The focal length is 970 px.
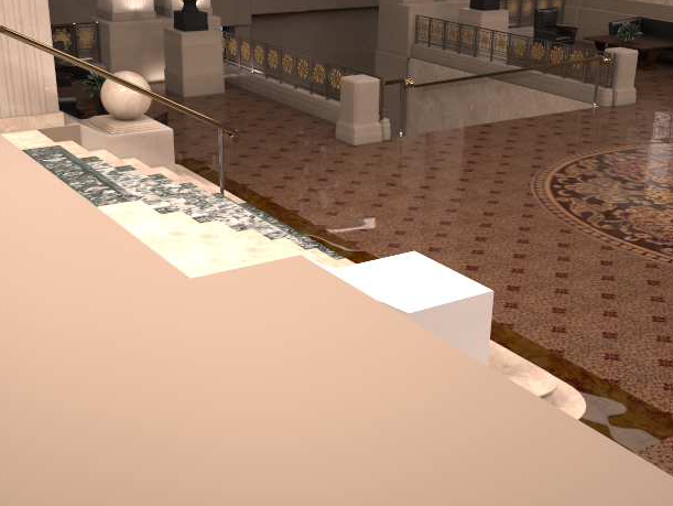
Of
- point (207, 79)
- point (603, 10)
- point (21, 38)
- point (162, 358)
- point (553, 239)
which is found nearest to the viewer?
point (162, 358)

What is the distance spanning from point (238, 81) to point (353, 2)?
1073cm

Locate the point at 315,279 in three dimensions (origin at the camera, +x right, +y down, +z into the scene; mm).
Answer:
(-124, 159, 5785)

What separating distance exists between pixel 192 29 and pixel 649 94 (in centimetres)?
742

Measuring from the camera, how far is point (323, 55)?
26411 millimetres

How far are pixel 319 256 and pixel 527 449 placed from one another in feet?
13.6

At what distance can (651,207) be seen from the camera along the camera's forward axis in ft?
34.0

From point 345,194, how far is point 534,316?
3.48m

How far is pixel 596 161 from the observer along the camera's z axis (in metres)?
12.1

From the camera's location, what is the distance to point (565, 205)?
10.4 meters

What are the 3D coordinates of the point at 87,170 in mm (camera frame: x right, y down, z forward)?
(-1996, -659, 7865)

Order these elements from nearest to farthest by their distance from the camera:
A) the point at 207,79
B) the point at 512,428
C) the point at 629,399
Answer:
the point at 512,428, the point at 629,399, the point at 207,79

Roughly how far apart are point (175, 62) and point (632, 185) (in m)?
7.45

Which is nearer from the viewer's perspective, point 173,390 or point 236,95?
point 173,390

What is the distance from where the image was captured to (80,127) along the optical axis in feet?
30.6

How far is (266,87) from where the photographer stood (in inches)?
598

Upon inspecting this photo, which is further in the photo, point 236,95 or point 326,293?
point 236,95

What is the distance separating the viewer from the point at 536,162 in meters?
11.9

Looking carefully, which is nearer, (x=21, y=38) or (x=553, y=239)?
(x=21, y=38)

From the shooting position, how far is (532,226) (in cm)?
970

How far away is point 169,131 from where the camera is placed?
9832mm

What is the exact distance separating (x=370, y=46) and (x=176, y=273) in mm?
22170

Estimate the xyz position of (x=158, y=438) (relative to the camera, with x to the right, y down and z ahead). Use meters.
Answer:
(-0.76, 0.79, 4.11)
